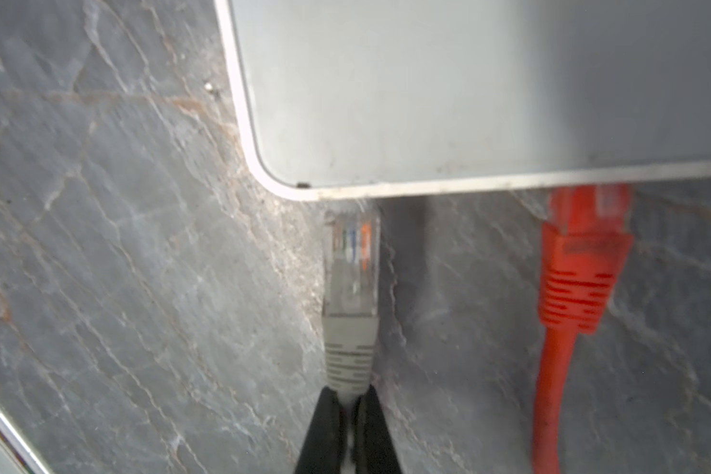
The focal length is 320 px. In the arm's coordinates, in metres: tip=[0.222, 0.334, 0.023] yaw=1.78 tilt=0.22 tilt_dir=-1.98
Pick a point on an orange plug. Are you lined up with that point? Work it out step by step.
Orange plug: at (581, 262)
Spot straight below the gripper: (347, 371)
Offset right in the picture ≈ 0.050 m
Offset up in the picture ≈ 0.050 m
Picture right, in the arm's axes = (cos(yaw), sin(yaw)) = (cos(1.78), sin(1.78)) = (-0.208, 0.978)
Picture up, in the arm's axes = (-sin(yaw), cos(yaw)) = (-0.978, -0.208)
Move = offset right × picture right + offset up × picture up = 0.050 × (-0.208, 0.978) + 0.050 × (-0.978, -0.208) = (-0.059, 0.038) m
Target = tip + move = (0.222, 0.334) + (-0.059, 0.038) = (0.163, 0.372) m
Distance to move = √((-0.059)² + 0.038²) = 0.070 m
Lined up (within 0.02 m)? 0.070 ≥ 0.02, so no
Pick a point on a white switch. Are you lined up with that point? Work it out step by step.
White switch: at (501, 53)
Spot straight below the gripper: (347, 371)
Offset right in the picture ≈ 0.029 m
Offset up in the picture ≈ 0.086 m
Picture right, in the arm's axes = (cos(yaw), sin(yaw)) = (cos(1.78), sin(1.78)) = (-0.208, 0.978)
Picture up, in the arm's axes = (-sin(yaw), cos(yaw)) = (-0.978, -0.208)
Move = offset right × picture right + offset up × picture up = 0.029 × (-0.208, 0.978) + 0.086 × (-0.978, -0.208) = (-0.090, 0.010) m
Target = tip + move = (0.222, 0.334) + (-0.090, 0.010) = (0.132, 0.344) m
Distance to move = √((-0.090)² + 0.010²) = 0.091 m
Lined up (within 0.02 m)? 0.091 ≥ 0.02, so no
